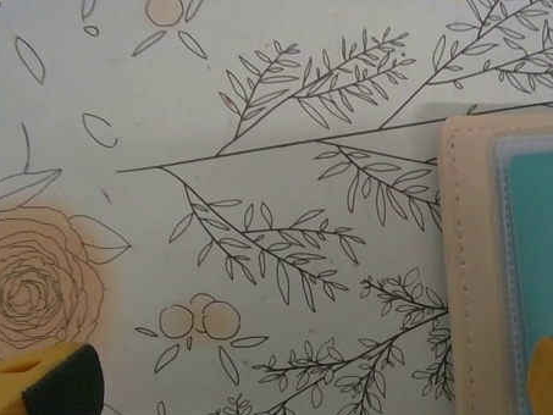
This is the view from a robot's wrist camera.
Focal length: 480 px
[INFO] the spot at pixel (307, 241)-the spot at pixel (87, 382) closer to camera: The spot at pixel (87, 382).
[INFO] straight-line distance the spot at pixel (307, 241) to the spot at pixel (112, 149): 5.2 centimetres.
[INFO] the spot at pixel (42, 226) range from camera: 11.9 centimetres.
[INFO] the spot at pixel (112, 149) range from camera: 11.9 centimetres.
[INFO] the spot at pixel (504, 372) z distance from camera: 11.3 centimetres.
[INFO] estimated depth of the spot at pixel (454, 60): 11.6 centimetres.
